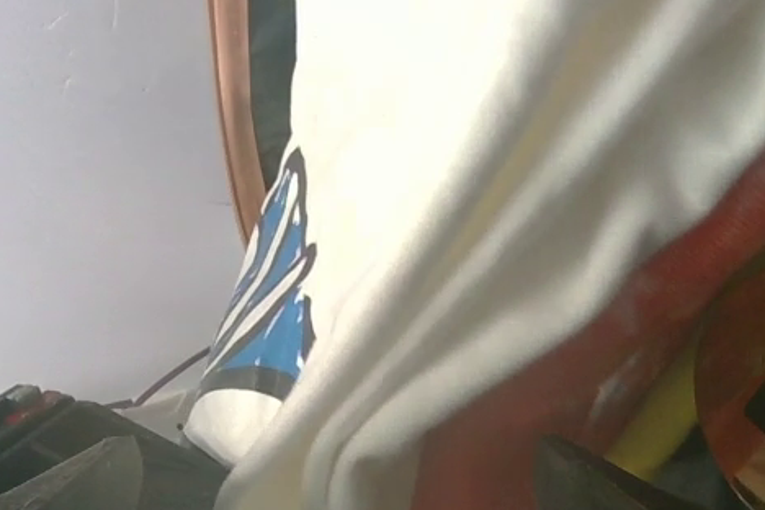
Question: What lateral offset do the fingertips have to make up to be aligned with the white cloth located at (543,100) (metres)? No need to be exact. Use a full sentence.
Answer: The lateral shift required before the jaws line up with the white cloth located at (543,100) is 0.03 m to the right.

Question: Checking: how far is the white cloth located at (543,100) from my camera right now (metres)? No need to be exact. Use a full sentence.
Answer: The range from the camera to the white cloth located at (543,100) is 0.09 m.

